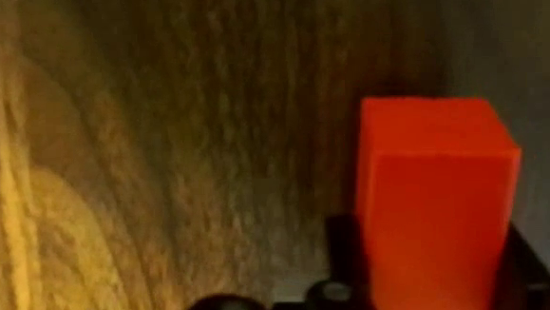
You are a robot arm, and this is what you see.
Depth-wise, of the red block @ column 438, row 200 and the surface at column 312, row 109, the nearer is the red block @ column 438, row 200.
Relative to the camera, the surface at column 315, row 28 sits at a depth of 0.156 m.
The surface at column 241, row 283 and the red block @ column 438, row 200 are 0.066 m apart.
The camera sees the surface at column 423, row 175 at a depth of 0.137 m.
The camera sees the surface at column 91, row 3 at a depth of 0.147 m.
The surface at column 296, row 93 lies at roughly 0.163 m from the camera.
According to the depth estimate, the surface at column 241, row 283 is 0.184 m from the camera.
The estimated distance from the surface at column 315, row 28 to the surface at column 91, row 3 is 0.048 m.
